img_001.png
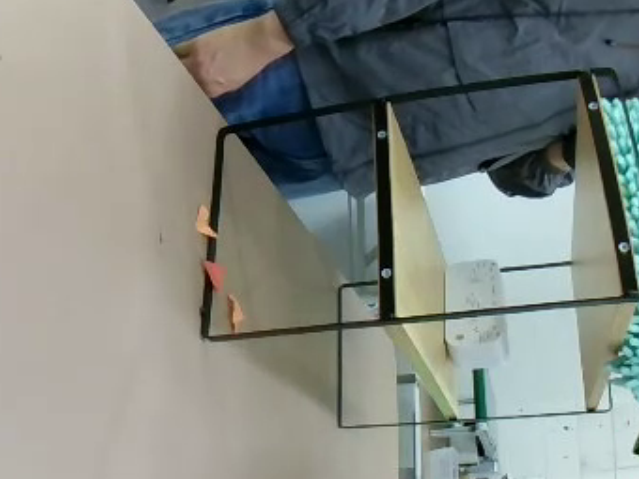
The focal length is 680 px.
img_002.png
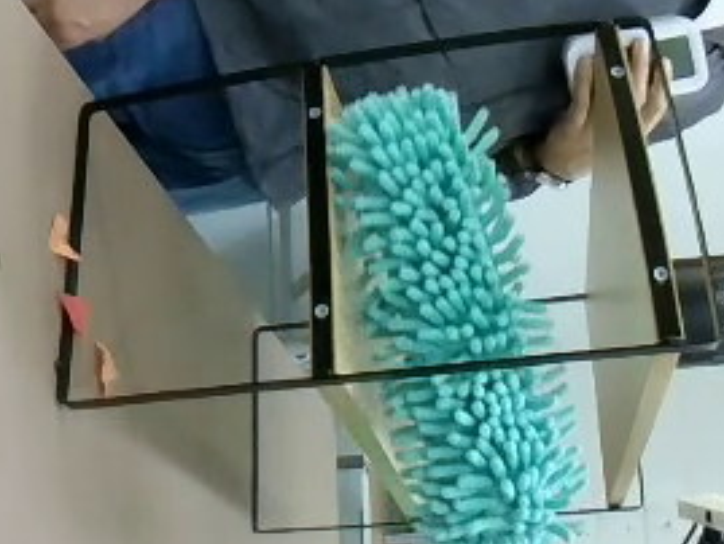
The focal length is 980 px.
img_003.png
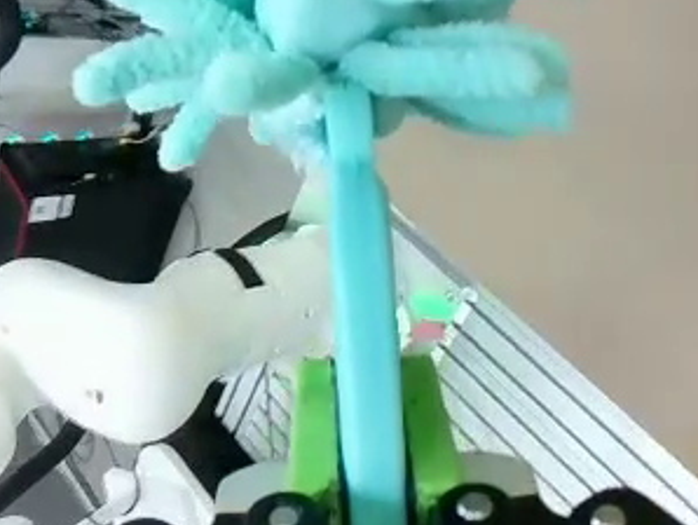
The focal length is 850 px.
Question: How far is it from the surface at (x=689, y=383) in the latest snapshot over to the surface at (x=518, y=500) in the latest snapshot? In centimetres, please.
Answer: 45.5 cm

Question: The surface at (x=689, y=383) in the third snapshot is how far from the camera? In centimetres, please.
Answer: 52.6 cm

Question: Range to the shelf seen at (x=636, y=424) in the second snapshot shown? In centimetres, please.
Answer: 62.8 cm

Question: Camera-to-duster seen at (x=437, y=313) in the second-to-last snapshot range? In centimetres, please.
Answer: 55.8 cm

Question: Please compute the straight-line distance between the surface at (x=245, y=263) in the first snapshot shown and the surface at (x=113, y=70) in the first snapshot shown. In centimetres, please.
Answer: 25.0 cm

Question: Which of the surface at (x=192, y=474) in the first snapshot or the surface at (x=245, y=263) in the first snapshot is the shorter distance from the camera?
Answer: the surface at (x=192, y=474) in the first snapshot

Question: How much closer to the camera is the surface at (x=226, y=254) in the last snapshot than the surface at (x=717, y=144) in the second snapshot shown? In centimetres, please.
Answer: 193.6 cm

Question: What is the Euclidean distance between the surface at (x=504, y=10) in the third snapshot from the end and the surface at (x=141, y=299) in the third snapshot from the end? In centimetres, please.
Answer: 54.2 cm

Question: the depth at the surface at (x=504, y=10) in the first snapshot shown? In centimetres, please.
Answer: 74.8 cm

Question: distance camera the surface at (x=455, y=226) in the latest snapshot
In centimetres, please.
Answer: 64.1 cm

